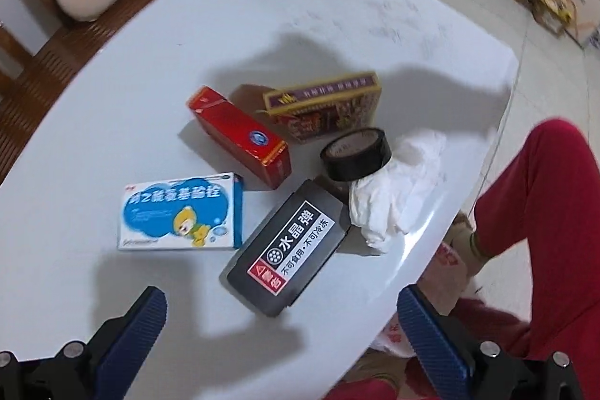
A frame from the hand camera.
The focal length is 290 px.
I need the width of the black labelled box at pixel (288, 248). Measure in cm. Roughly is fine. 5 centimetres
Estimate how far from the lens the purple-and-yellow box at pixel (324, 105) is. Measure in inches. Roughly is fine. 8 inches
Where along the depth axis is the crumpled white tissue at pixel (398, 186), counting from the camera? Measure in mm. 209 millimetres
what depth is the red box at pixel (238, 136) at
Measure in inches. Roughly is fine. 8 inches
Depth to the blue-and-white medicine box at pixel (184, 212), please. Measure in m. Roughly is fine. 0.23 metres
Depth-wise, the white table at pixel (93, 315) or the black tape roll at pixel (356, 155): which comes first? the black tape roll
